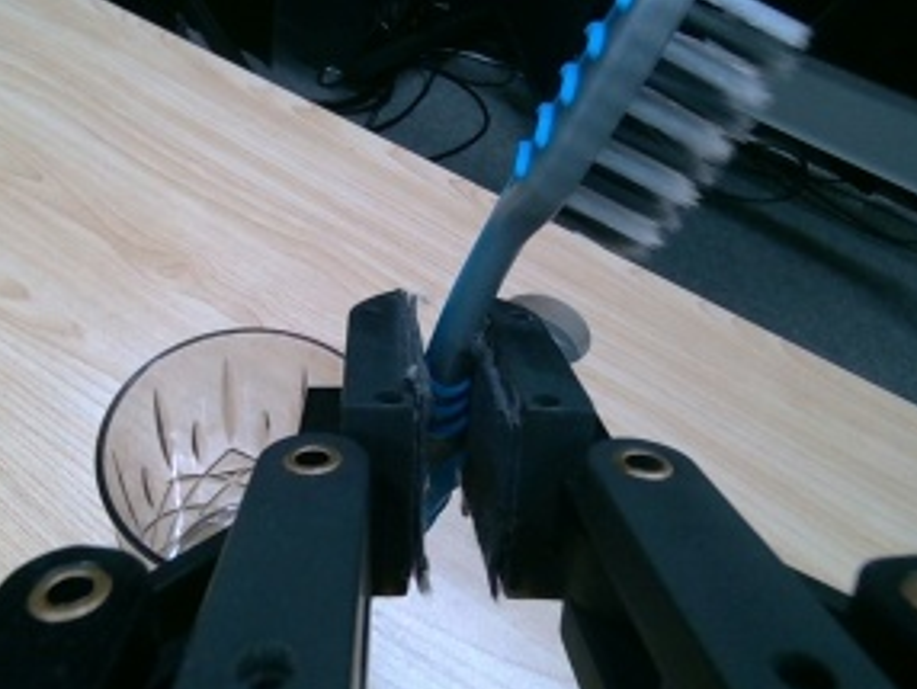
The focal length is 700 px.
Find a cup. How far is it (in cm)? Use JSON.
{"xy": [210, 402], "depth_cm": 20.9}
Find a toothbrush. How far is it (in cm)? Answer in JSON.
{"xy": [662, 97], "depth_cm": 7.6}
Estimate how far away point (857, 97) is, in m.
1.277
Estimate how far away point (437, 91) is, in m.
1.804
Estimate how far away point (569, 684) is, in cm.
24.5
